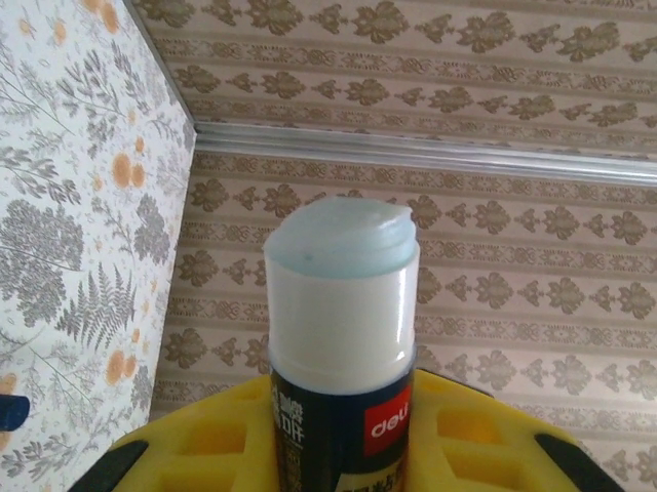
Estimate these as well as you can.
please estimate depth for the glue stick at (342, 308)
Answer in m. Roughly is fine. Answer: About 0.06 metres
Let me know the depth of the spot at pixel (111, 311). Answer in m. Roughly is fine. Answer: About 0.47 metres
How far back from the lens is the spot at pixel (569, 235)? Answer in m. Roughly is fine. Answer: About 0.77 metres
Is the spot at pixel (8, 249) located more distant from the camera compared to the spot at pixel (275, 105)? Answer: No
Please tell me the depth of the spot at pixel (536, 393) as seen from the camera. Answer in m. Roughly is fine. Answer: About 0.70 metres
